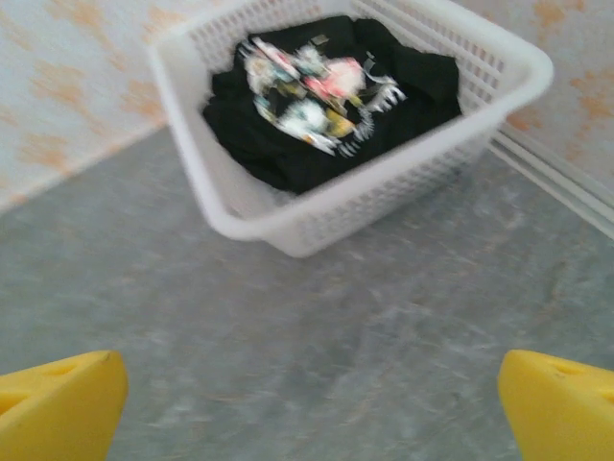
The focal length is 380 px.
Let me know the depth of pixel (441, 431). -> 23.7cm
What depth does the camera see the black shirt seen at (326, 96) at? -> 34.3cm
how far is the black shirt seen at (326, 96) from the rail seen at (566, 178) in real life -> 22.4cm
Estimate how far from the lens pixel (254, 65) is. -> 38.0cm
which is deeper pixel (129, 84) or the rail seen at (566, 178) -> pixel (129, 84)
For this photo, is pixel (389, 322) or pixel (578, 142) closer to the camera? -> pixel (389, 322)
